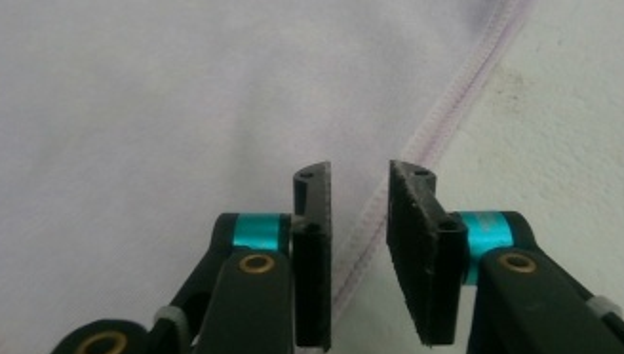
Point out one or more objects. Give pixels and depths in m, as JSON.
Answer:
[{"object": "hem", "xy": [474, 59], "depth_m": 0.165}]

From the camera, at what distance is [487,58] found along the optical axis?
165 millimetres

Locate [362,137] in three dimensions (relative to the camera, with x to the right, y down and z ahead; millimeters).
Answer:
(18, -14, 149)

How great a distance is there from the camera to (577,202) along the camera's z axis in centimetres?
13.0

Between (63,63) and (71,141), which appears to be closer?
(71,141)

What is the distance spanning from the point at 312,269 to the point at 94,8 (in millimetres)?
190

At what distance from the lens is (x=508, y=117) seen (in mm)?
149

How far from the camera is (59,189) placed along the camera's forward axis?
14.4 centimetres

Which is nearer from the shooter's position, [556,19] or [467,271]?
[467,271]

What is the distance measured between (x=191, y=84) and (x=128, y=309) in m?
0.09

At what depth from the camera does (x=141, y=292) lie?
12.3 centimetres

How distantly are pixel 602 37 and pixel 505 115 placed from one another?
62 millimetres

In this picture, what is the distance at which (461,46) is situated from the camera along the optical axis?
0.17 m

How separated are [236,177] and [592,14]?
0.16 meters

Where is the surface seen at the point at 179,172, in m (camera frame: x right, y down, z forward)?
(-0.046, -0.002, 0.145)

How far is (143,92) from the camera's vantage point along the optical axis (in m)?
0.17

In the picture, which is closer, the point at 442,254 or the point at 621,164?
the point at 442,254

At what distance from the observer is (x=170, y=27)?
0.19 m
